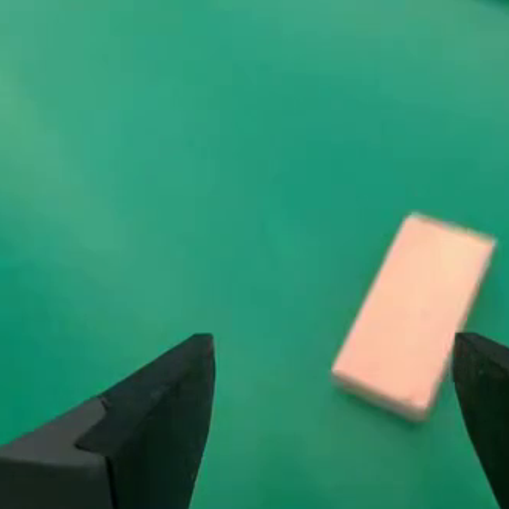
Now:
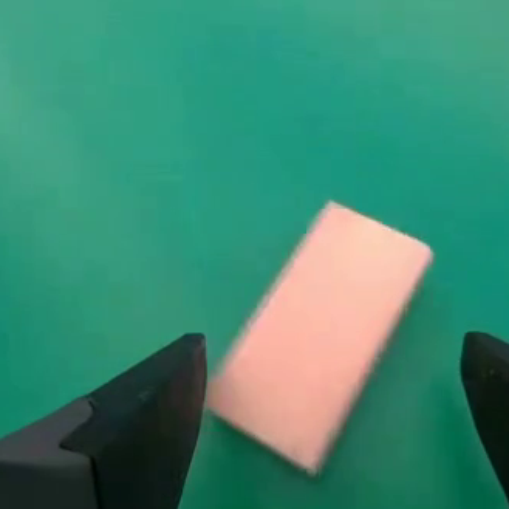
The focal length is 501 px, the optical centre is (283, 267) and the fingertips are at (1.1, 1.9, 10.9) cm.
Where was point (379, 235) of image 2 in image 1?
[452, 239]
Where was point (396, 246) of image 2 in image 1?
[462, 248]
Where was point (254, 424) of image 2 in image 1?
[369, 384]
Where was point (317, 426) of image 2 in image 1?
[420, 381]
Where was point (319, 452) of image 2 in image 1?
[429, 398]
